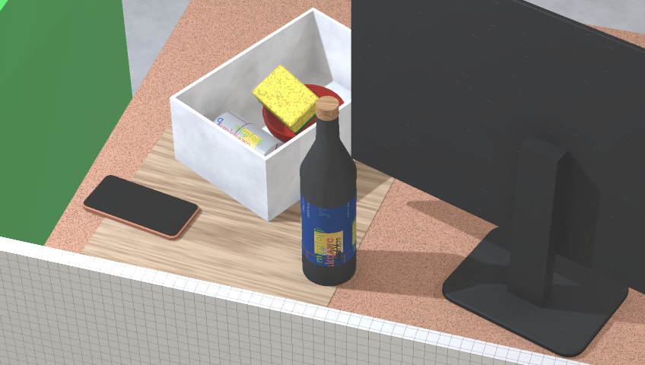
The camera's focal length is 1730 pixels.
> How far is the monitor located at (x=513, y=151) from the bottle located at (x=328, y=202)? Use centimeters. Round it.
25 cm
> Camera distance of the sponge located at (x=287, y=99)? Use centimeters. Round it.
257 cm
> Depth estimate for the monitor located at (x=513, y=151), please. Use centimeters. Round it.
226 cm
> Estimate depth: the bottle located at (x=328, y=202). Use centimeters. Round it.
230 cm
